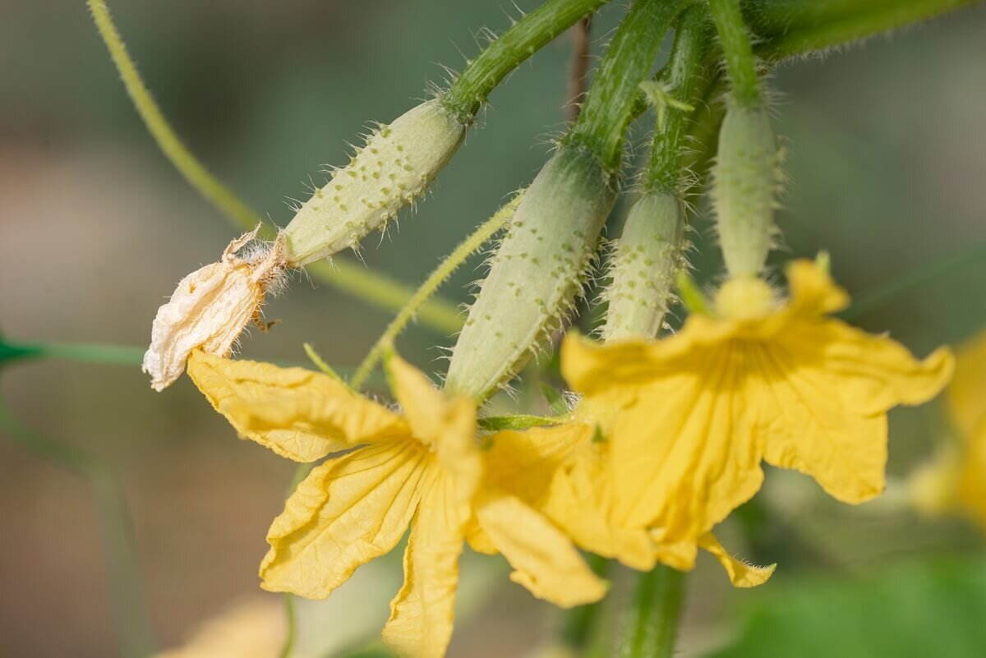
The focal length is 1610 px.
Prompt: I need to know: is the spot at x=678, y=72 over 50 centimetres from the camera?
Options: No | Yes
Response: No

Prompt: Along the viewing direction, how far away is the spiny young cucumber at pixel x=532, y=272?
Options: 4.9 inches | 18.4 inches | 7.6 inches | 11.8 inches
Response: 7.6 inches

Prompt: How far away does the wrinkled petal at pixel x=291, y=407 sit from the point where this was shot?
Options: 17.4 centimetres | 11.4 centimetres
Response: 17.4 centimetres

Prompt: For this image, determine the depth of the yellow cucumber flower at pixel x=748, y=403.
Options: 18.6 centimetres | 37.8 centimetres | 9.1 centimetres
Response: 18.6 centimetres

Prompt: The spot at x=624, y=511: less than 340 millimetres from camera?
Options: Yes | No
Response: Yes

